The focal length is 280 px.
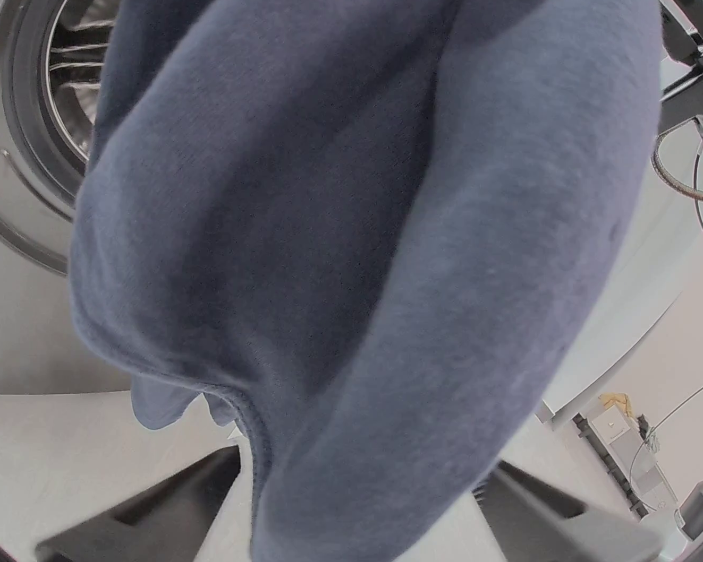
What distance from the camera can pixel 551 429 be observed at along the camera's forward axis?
4.579ft

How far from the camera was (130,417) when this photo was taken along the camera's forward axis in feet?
1.06

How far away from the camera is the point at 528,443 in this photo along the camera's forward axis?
41.72 inches

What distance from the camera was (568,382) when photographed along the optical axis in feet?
4.65

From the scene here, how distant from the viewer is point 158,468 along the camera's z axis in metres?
0.29
